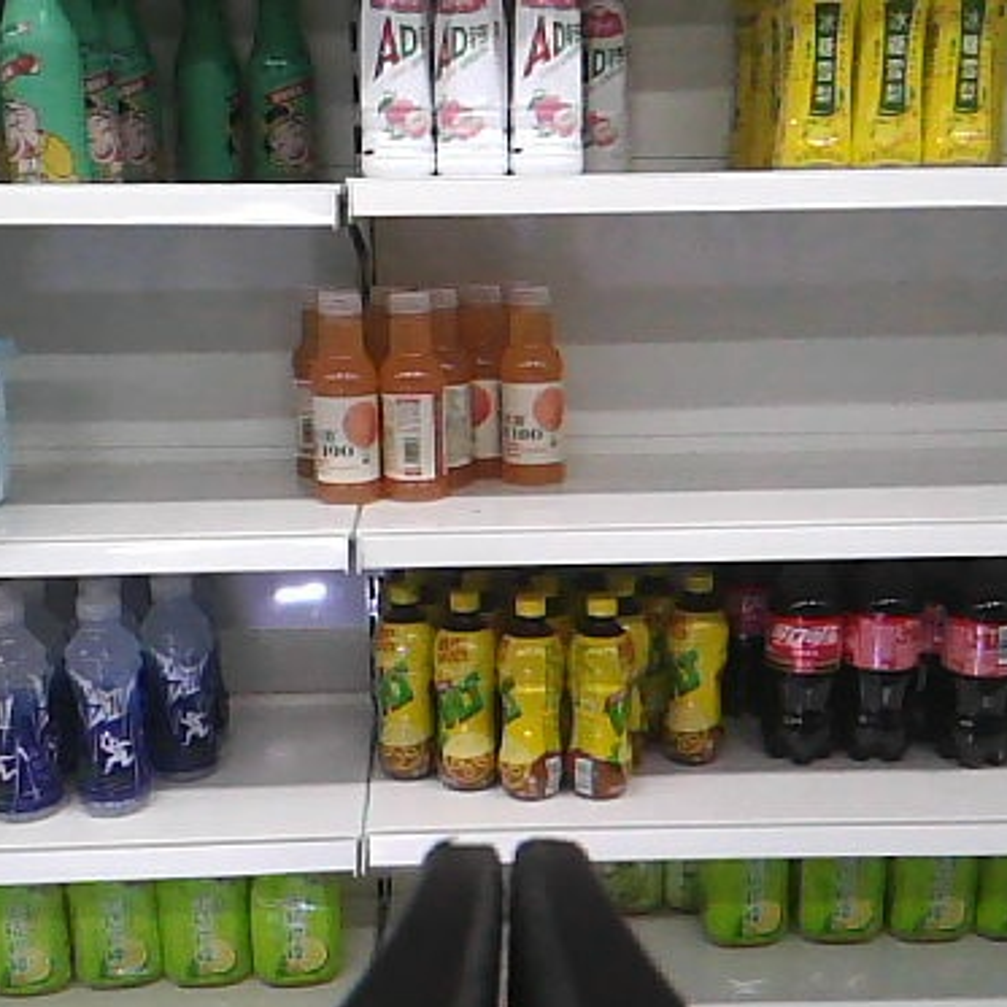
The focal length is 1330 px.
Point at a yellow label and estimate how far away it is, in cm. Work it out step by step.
Location: (884, 74)
Endpoints: (857, 81), (922, 83)
Size in pixels = sqrt((922 - 857)^2 + (83 - 81)^2) = 65 px
Physical size ≈ 5.5 cm
Depth = focal length * physical size / size in pixels = 1330 * 5.5 / 65 = 112.5 cm
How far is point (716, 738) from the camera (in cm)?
139.2
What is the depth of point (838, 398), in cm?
148.9
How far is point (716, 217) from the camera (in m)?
1.427
